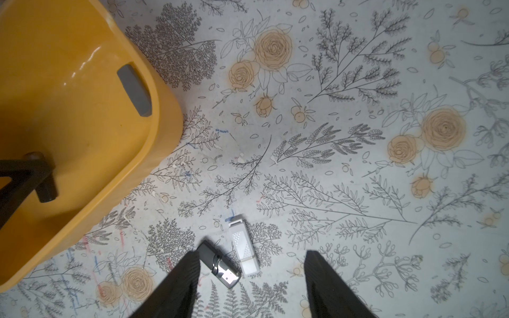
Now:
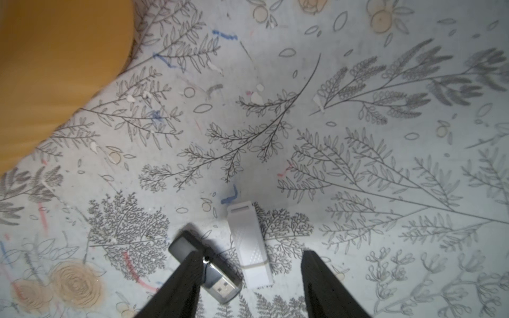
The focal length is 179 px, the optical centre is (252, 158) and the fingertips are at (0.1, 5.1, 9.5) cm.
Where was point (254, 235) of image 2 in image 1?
[245, 239]
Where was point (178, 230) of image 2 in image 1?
[200, 240]
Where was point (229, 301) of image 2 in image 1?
[233, 286]
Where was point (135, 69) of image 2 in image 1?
[177, 151]
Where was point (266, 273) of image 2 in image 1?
[254, 264]
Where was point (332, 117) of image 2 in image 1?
[282, 166]
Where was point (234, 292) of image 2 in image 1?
[236, 280]
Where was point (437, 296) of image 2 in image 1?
[371, 276]
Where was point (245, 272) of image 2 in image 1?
[242, 267]
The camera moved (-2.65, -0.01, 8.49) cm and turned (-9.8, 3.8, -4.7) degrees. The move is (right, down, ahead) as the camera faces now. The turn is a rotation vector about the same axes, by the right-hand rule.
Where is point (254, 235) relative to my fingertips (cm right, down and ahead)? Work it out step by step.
Match in image 1: (245, 239)
Lens distortion: small, but non-square pixels can throw off triangulation
Estimated depth ≈ 10.8 cm
Right of the camera ≈ 0.2 cm
Down from the camera ≈ 4.3 cm
Offset = (right, down, depth) - fingertips = (0.2, 4.3, 10.8) - (0.1, 5.1, 9.5) = (0.1, -0.8, 1.3) cm
Would the fingertips close on that exact spot? maybe
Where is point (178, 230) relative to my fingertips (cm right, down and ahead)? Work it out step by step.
Match in image 1: (200, 240)
Lens distortion: small, but non-square pixels can throw off triangulation
Estimated depth ≈ 12.1 cm
Right of the camera ≈ -5.0 cm
Down from the camera ≈ 4.5 cm
Offset = (right, down, depth) - fingertips = (-5.0, 4.5, 12.1) - (0.1, 5.1, 9.5) = (-5.1, -0.6, 2.6) cm
Would the fingertips close on that exact spot? no
